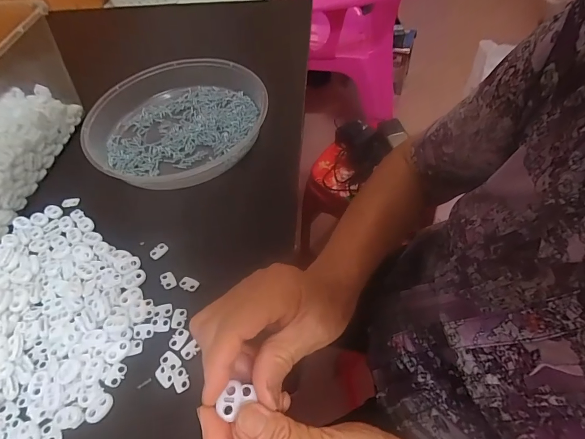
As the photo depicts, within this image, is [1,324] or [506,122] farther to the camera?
[1,324]

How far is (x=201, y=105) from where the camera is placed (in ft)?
1.690

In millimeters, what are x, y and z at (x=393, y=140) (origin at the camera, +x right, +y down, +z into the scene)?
(239, -185, 846)

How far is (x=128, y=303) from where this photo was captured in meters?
0.339

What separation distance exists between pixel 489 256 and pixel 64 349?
1.184 feet

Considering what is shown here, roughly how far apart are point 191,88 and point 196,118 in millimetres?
77

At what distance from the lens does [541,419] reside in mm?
230

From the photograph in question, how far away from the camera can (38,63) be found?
0.559 metres

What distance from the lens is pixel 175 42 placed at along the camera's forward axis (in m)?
0.822

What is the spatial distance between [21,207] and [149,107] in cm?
21.0

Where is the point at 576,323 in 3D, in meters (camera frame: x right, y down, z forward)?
(0.170, 0.062, 0.215)

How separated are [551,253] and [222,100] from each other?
0.441 meters

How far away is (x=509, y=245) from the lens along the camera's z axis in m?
0.253

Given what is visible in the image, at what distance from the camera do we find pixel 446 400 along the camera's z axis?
1.025ft

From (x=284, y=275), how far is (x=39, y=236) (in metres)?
0.320

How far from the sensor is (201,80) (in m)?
0.546

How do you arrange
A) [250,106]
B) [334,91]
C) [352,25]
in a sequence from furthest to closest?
[334,91]
[352,25]
[250,106]

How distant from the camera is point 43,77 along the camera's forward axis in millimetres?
576

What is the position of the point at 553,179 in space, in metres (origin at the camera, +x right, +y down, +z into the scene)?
(0.164, -0.025, 0.226)

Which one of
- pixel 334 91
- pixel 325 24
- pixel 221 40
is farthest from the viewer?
pixel 334 91

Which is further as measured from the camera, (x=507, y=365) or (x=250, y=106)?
(x=250, y=106)

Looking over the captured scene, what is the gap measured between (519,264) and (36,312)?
414mm

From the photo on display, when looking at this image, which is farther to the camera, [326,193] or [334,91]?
[334,91]
